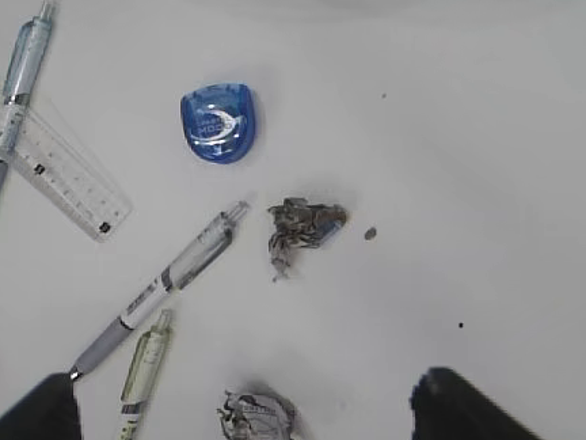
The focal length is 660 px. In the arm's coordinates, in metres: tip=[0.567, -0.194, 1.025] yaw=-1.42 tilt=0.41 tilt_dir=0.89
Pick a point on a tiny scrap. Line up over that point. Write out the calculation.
Tiny scrap: at (305, 224)
Going straight down, the gripper lands at: (361, 242)
Gap right in the picture ~ -0.027 m
Gap up in the picture ~ 0.010 m
Picture right, in the arm's axes = (cos(yaw), sin(yaw)) = (cos(-1.42), sin(-1.42)) = (0.150, -0.989)
Picture up, in the arm's axes = (-sin(yaw), cos(yaw)) = (0.989, 0.150)
Move = gap right * picture right + gap up * picture up = -0.027 * (0.150, -0.989) + 0.010 * (0.989, 0.150) = (0.006, 0.028) m
New position = tip + move = (0.567, -0.194) + (0.006, 0.028) = (0.573, -0.166) m
Distance to move = sqrt(0.006**2 + 0.028**2) = 0.029 m
Lined up already (within 0.02 m)? 0.029 >= 0.02, so no
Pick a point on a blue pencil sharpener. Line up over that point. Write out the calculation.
Blue pencil sharpener: at (217, 116)
Going straight down, the gripper lands at: (361, 242)
Gap right in the picture ~ -0.073 m
Gap up in the picture ~ 0.065 m
Picture right, in the arm's axes = (cos(yaw), sin(yaw)) = (cos(-1.42), sin(-1.42)) = (0.150, -0.989)
Picture up, in the arm's axes = (-sin(yaw), cos(yaw)) = (0.989, 0.150)
Move = gap right * picture right + gap up * picture up = -0.073 * (0.150, -0.989) + 0.065 * (0.989, 0.150) = (0.053, 0.082) m
New position = tip + move = (0.567, -0.194) + (0.053, 0.082) = (0.620, -0.112) m
Distance to move = sqrt(0.053**2 + 0.082**2) = 0.098 m
Lined up already (within 0.02 m)? 0.098 >= 0.02, so no
